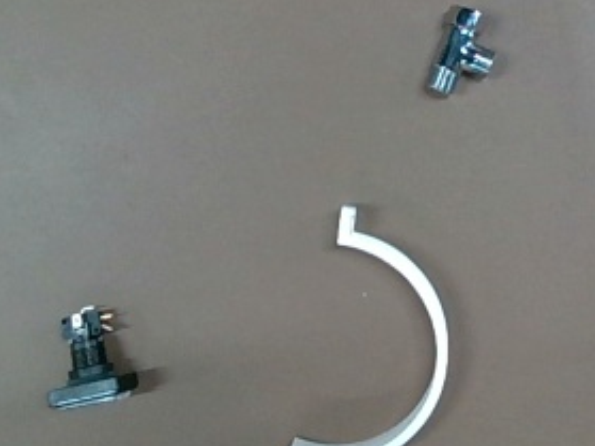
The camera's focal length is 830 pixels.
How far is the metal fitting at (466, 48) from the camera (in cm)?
54.0
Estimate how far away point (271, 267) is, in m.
0.58
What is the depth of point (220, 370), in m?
0.58
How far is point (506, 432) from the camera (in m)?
0.57
